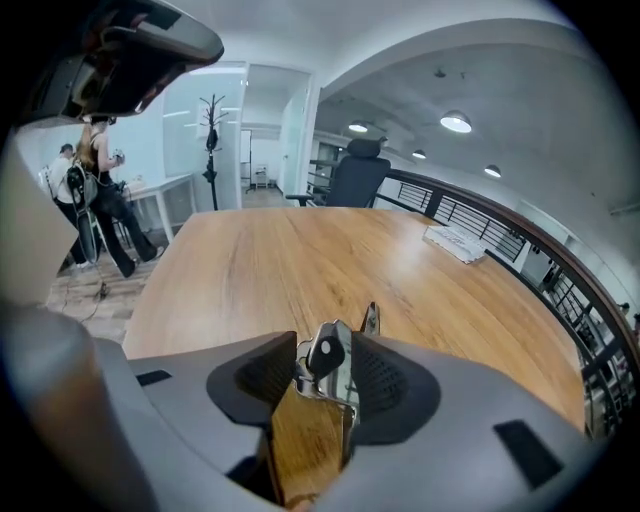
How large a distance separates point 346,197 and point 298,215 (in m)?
0.856

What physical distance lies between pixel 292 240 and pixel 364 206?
0.858 metres

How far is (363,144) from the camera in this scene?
968mm

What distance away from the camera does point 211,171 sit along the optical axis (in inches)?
66.53

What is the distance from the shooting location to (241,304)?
0.162 m

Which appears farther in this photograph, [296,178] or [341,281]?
[296,178]

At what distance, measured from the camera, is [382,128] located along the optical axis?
430.0 centimetres

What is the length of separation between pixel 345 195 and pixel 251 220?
3.201ft

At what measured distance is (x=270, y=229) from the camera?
331 millimetres

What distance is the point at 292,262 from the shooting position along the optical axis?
242mm

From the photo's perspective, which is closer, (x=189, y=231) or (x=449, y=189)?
(x=189, y=231)

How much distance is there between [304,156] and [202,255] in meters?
2.715

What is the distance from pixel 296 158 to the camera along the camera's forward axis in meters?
2.482

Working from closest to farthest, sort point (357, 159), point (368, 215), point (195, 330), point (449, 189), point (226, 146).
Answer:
point (195, 330), point (368, 215), point (449, 189), point (357, 159), point (226, 146)

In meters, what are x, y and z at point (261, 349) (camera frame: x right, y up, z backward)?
(-0.031, -0.046, -0.067)

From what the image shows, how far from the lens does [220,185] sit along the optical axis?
6.983 ft

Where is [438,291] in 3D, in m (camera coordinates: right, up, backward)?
(0.203, -0.059, -0.229)

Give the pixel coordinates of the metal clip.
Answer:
(330, 377)
